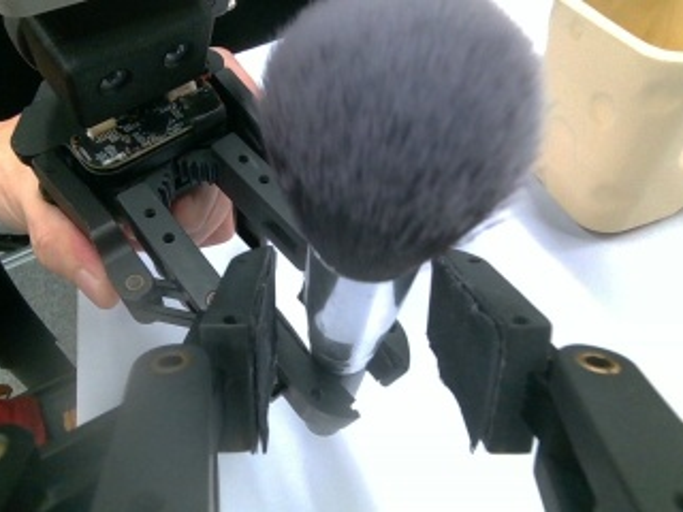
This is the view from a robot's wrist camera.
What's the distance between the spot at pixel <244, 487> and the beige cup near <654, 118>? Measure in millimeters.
235 mm

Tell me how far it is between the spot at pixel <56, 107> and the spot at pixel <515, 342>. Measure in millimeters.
148 mm

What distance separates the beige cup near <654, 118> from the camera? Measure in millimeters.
194 mm

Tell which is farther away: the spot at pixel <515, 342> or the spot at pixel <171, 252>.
the spot at pixel <171, 252>

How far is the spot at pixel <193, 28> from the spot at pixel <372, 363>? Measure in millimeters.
111 mm

